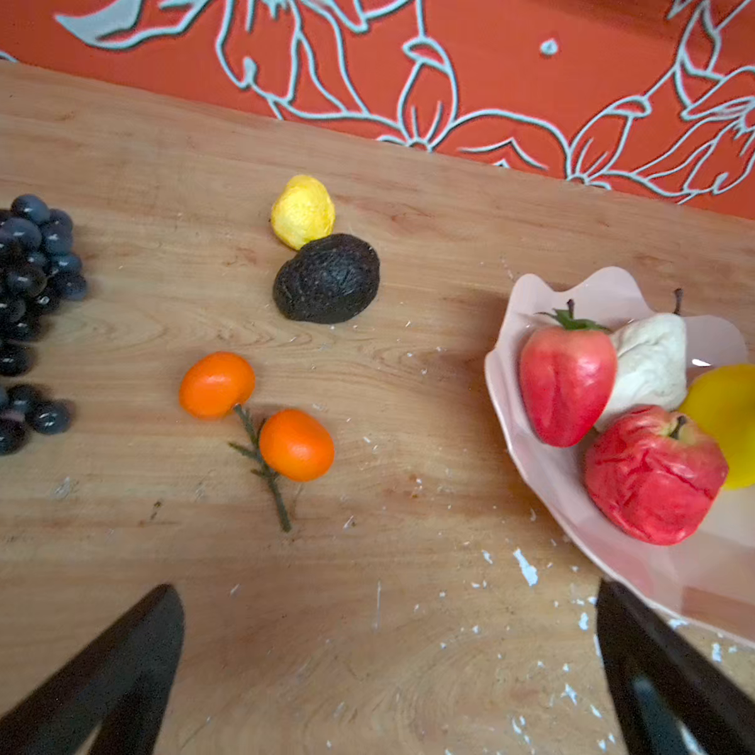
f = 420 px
Pulling a blind down over this picture from the top, which disappears first: the dark avocado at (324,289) or the red fruit at (655,470)?
Answer:
The dark avocado.
Suppose the red fruit at (655,470) and the small yellow fruit at (303,211) swapped positions. From the camera's view, which side of the small yellow fruit at (303,211) would the red fruit at (655,470) sit on, right or left?
Answer:
Left.
Is 'go right' good advice for getting the gripper to the dark avocado, judging by the camera view?
Answer:
No.
After a horizontal flip of the picture, which one should I tell a viewer is the rightmost, the red fruit at (655,470) or the dark avocado?
Answer:
The dark avocado.
Quick one, camera's view: which side of the small yellow fruit at (303,211) is closer to the gripper, left or right?
Answer:
Right.
